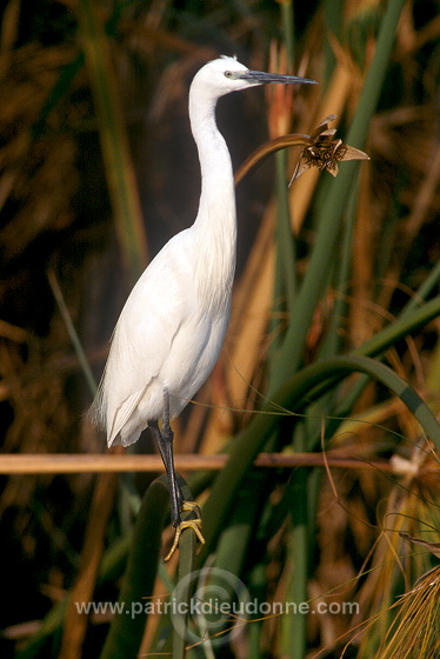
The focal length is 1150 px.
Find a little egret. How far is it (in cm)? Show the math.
Position in the image: (180, 297)
Endpoints: (170, 554), (237, 64)
Size in the image = sqrt((237 - 170)^2 + (554 - 64)^2) = 495 px
Actual size ≈ 57.0 cm
Depth = focal length * actual size / size in the image = 1150 * 57.0 / 495 = 132.4 cm
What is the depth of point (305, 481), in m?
1.49
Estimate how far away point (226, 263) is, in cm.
123.8
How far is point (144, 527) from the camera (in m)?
1.19
